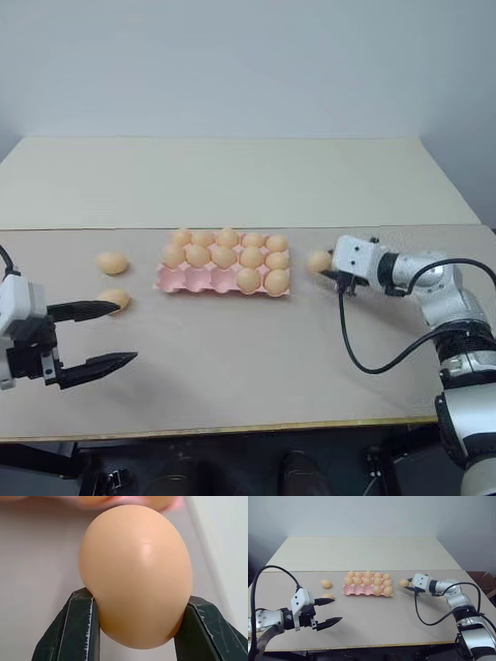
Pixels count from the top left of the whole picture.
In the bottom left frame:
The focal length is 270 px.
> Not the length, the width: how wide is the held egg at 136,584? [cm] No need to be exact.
~3 cm
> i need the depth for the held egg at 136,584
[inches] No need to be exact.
~3 in
